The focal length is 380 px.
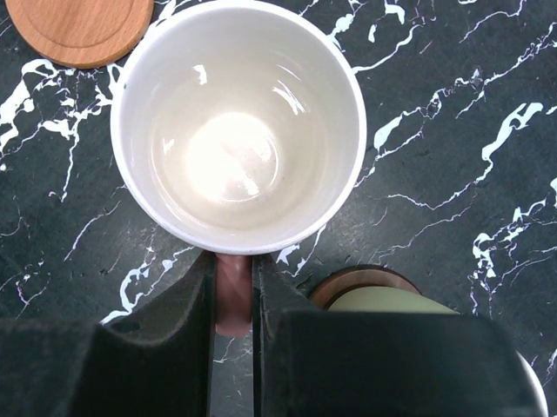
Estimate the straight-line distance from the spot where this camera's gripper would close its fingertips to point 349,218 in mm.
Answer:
122

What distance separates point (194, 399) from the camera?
2.95 inches

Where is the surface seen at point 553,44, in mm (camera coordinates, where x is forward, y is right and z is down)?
(257, 179, -107)

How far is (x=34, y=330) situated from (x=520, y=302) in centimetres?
30.4

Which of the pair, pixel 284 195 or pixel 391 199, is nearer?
pixel 284 195

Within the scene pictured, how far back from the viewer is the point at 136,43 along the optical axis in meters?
0.232

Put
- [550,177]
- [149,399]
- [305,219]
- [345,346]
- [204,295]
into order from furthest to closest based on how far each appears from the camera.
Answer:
[550,177] > [305,219] > [204,295] > [149,399] > [345,346]

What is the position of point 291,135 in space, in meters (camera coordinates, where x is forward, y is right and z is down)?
(0.146, 0.005, -0.028)

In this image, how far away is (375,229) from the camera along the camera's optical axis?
0.254 meters

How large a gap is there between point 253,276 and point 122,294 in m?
0.162

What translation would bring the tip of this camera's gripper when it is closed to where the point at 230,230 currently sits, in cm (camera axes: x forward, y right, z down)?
(-1.2, -0.1, -1.1)

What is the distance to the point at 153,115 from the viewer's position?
127mm

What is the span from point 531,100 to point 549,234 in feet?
0.298

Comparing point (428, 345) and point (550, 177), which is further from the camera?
point (550, 177)

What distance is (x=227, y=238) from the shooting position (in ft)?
0.421

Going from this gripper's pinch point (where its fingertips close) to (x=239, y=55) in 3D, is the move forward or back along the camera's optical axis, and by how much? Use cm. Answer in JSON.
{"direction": "back", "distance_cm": 1.9}

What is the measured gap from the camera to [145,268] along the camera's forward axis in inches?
9.55

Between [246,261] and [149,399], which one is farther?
[246,261]

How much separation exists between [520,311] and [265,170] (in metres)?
0.222

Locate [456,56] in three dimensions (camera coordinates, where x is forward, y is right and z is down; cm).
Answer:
(25.2, 11.5, -9.9)

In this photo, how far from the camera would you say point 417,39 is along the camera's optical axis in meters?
0.249

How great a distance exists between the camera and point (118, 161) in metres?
0.114

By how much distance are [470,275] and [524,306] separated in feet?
0.145

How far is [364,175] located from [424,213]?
0.048m

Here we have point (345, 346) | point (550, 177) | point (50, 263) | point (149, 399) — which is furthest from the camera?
point (550, 177)

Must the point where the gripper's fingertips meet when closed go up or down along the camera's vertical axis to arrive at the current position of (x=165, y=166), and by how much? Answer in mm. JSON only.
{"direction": "up", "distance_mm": 34}

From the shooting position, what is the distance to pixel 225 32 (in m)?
0.122
